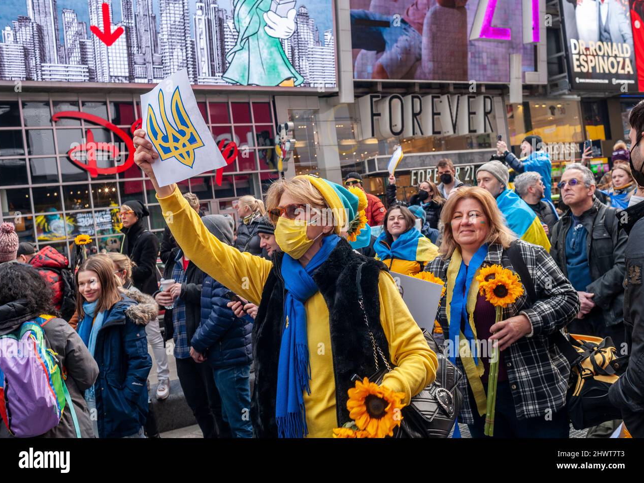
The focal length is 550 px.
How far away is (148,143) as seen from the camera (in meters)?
2.49

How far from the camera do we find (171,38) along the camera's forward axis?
640 inches

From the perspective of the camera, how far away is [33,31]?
14.4 meters

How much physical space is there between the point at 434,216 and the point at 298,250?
6.08 m

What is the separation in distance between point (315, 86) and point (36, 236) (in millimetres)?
9839

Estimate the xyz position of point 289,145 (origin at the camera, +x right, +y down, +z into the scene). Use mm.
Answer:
(-1047, -3067, 17671)

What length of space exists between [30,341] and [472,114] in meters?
22.2

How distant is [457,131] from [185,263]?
63.2ft

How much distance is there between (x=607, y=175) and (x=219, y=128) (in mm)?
11686

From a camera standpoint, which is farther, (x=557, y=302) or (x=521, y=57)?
(x=521, y=57)

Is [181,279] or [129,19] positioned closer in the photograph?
[181,279]

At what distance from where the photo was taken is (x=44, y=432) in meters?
2.93

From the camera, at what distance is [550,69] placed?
24.7 m

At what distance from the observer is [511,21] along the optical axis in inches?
908

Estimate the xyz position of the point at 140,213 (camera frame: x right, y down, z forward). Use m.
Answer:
(-2.39, -0.37, 7.29)

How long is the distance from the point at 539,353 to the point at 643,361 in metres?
1.11

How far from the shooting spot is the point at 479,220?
3295mm

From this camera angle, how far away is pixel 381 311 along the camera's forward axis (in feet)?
7.52

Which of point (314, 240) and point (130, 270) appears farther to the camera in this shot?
point (130, 270)

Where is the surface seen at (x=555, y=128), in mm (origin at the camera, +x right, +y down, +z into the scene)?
(10702, -5190, 25380)

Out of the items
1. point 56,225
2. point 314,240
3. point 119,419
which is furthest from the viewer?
point 56,225

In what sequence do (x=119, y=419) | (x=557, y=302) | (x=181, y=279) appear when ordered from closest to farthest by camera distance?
(x=557, y=302), (x=119, y=419), (x=181, y=279)

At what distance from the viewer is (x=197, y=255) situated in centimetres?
252
